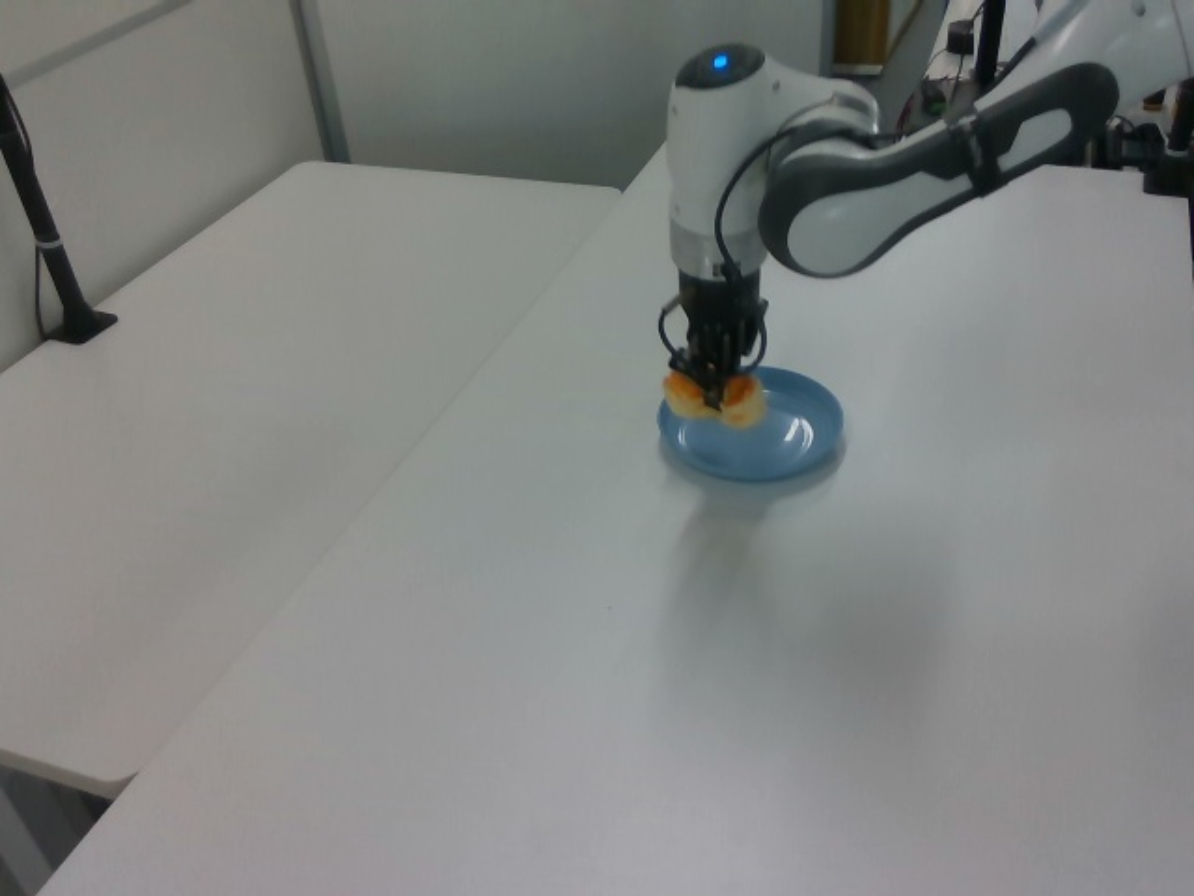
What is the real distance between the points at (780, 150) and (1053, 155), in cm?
19.8
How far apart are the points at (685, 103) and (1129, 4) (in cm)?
31.6
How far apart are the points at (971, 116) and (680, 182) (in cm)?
23.8
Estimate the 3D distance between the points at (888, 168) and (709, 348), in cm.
28.5
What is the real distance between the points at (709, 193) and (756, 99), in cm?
8.4
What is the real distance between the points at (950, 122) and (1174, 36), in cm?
15.4
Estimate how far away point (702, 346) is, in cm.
104.9
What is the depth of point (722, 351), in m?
1.070
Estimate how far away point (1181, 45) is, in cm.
77.9
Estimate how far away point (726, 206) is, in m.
0.936
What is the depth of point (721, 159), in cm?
90.1
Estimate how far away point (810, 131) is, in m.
0.869
